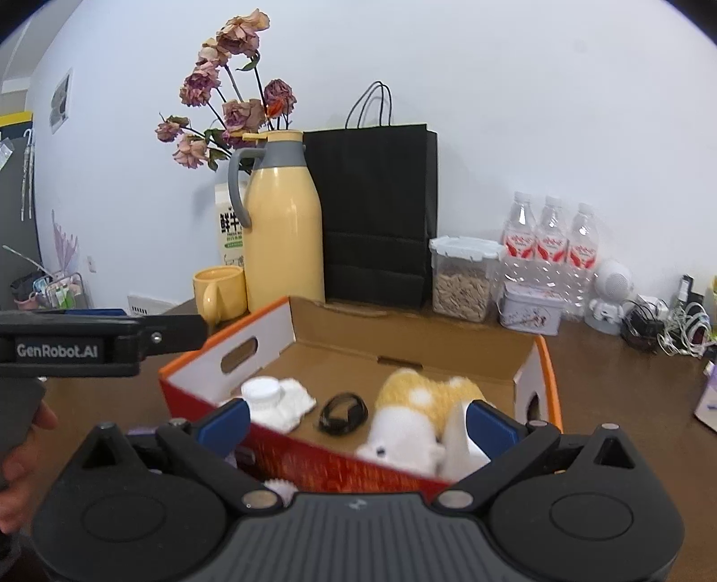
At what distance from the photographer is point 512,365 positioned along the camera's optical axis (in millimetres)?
361

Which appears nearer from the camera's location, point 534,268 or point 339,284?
point 534,268

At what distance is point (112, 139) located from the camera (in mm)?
917

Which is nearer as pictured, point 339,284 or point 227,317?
point 227,317

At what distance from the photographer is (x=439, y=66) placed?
498 millimetres

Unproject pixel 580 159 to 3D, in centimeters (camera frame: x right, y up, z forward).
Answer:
(41.7, 30.9, 46.8)

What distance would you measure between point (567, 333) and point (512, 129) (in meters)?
0.39

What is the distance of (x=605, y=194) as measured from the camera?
473 millimetres

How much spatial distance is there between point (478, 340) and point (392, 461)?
0.21 meters

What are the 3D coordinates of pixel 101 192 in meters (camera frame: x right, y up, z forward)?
(-1.122, 0.573, 1.045)

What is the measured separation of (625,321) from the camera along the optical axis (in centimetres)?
50.5

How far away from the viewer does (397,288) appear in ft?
1.96

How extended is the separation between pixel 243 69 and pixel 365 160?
27.0cm

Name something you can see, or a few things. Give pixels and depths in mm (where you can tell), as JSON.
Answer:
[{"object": "orange-rimmed cardboard box", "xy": [251, 344], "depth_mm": 390}, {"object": "coiled black cable", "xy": [343, 414]}, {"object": "yellow-and-white plush toy", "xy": [416, 403], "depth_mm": 261}]

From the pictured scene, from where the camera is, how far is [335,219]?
60.6 cm

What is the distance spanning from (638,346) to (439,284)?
400 mm

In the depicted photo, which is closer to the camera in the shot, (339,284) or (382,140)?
(382,140)

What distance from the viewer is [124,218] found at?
3.365ft
